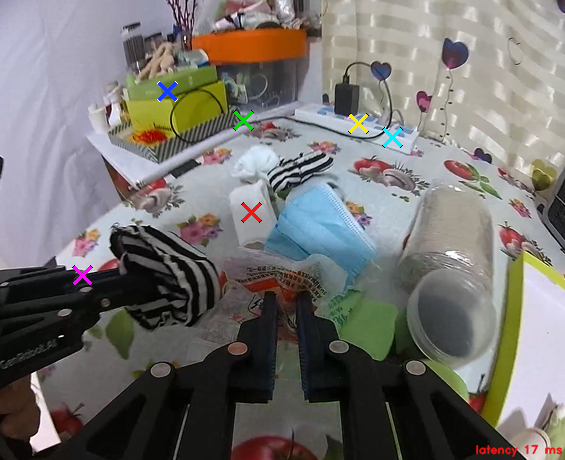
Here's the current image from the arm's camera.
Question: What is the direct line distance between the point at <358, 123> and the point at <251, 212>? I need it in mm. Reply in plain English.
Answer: About 309 mm apart.

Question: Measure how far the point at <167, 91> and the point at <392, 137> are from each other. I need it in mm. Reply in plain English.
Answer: Roughly 437 mm.

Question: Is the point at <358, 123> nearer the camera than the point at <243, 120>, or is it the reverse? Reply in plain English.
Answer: I'd say the point at <358, 123>.

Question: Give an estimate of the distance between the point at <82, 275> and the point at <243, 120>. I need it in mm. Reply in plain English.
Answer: Close to 501 mm.

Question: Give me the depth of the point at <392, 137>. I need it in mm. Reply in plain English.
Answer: The depth is 391 mm.

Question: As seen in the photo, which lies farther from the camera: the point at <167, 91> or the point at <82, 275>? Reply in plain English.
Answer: The point at <167, 91> is more distant.

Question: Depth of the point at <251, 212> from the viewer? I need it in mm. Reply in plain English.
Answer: About 254 mm from the camera.

